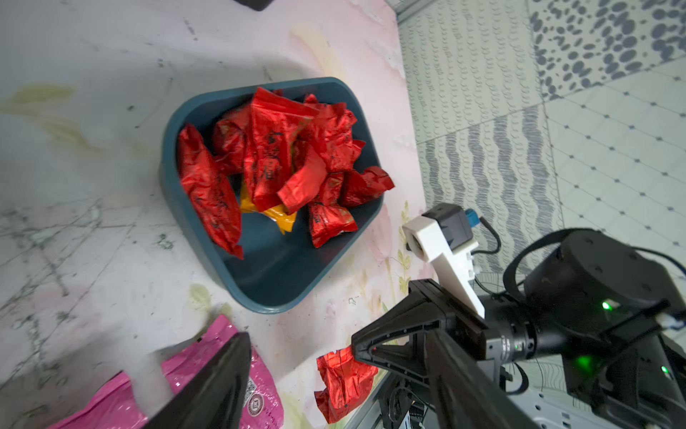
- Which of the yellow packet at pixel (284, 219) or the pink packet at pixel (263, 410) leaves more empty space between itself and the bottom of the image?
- The yellow packet
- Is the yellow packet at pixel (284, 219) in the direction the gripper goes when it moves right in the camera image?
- No
